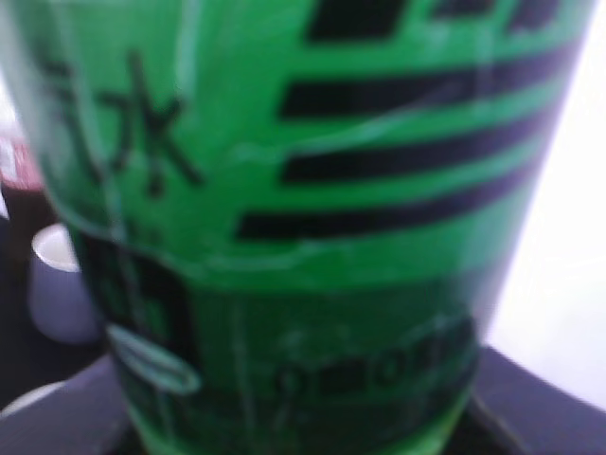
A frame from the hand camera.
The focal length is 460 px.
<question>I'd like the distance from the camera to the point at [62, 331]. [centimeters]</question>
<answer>37.8 cm.</answer>
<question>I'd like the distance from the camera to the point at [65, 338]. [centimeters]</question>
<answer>37.7 cm.</answer>
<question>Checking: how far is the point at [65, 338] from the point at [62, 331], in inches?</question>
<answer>0.3 in.</answer>
